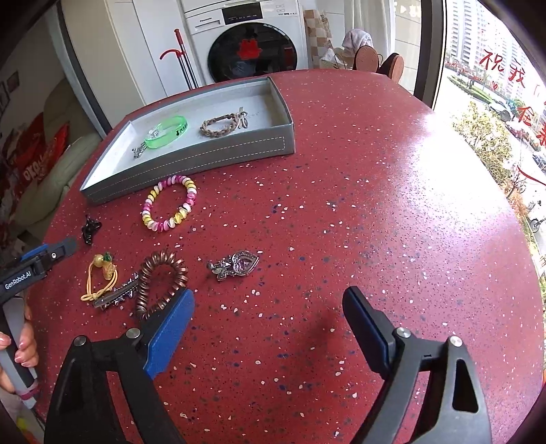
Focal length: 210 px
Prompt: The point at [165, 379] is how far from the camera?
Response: 10.8 cm.

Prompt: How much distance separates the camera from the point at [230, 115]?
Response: 25.2 cm.

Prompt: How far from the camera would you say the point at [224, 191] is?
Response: 19.3 cm.

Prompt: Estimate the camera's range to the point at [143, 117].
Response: 31.4 cm.

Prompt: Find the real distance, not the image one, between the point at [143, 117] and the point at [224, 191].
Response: 30.2 cm.

